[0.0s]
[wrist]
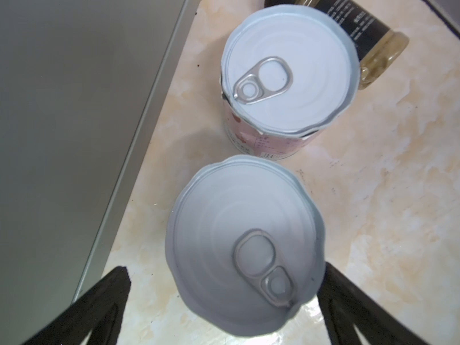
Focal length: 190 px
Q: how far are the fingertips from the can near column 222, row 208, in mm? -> 30 millimeters
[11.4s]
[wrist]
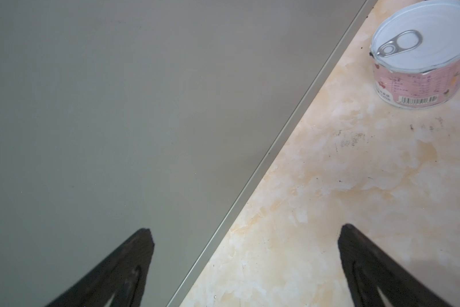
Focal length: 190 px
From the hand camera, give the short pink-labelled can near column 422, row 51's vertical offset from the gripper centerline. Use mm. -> 66 millimeters up
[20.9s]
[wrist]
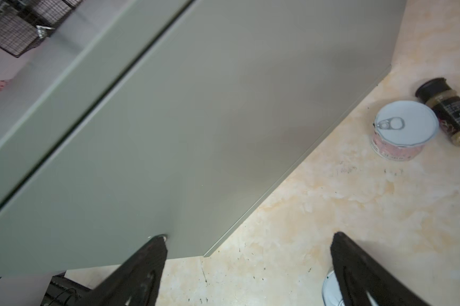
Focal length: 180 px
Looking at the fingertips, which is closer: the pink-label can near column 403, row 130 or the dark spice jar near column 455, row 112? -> The pink-label can
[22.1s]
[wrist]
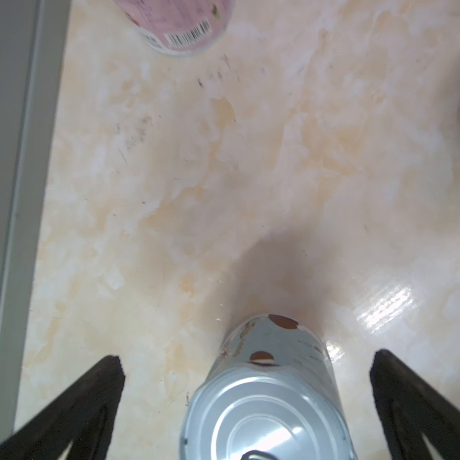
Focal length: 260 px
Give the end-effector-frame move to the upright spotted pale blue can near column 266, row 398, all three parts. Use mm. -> 10 millimeters to the right; 25 millimeters down; 4 millimeters forward
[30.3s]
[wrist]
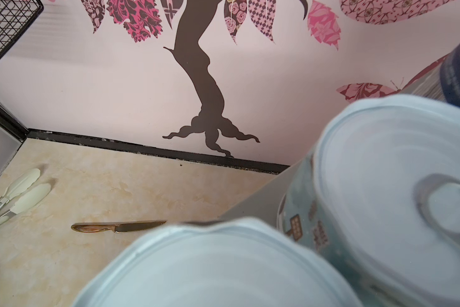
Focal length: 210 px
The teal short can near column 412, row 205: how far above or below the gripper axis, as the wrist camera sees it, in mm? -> 48 millimeters up
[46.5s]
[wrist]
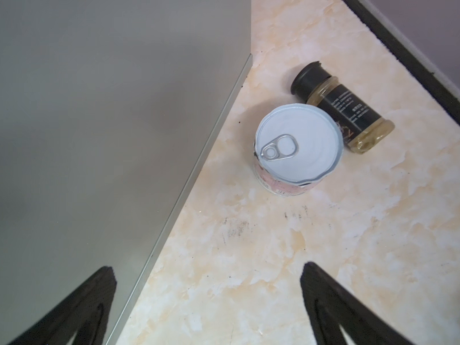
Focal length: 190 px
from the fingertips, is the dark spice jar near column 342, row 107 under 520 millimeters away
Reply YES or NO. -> YES
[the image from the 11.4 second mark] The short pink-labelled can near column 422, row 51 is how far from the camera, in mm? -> 167 millimeters
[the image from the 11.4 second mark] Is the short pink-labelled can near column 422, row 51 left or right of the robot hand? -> Right
